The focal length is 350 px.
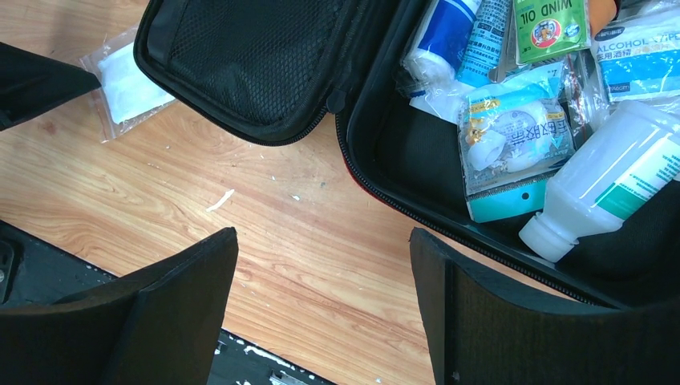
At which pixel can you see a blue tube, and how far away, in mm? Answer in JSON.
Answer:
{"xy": [445, 36], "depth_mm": 205}

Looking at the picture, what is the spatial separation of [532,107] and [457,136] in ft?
0.167

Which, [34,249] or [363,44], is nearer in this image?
[363,44]

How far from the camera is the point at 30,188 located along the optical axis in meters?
0.360

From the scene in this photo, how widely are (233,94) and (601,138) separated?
222 millimetres

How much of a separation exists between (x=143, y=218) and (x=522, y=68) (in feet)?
1.105

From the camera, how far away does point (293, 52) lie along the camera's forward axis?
19.5cm

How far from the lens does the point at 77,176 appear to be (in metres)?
0.344

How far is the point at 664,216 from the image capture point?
0.220 m

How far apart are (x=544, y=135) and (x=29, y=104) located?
387 millimetres

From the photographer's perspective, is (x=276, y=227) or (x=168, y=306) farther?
(x=276, y=227)

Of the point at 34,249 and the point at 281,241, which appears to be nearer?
the point at 281,241

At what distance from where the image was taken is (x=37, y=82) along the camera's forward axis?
0.276 m

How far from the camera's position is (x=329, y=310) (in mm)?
288

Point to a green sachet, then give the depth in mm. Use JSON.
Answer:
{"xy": [549, 24], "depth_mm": 189}

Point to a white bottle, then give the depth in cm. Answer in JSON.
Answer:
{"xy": [609, 188], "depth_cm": 18.7}

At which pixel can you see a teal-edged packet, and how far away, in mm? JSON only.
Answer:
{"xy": [513, 140], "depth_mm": 220}

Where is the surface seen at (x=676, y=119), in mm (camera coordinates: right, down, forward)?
(178, -37, 179)

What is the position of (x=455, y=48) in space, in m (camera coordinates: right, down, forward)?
(0.073, -0.087, 0.209)

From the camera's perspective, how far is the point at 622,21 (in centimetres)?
20.7

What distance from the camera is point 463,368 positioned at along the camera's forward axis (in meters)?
0.088
